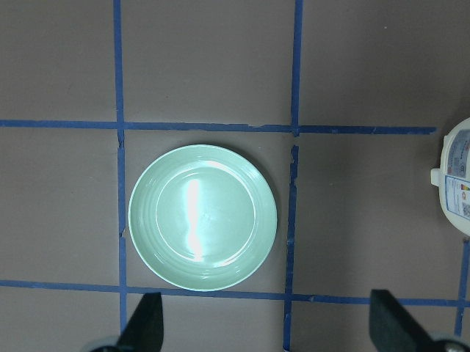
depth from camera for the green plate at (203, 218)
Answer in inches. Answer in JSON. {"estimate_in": 19.2}
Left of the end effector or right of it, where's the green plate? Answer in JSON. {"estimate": "left"}
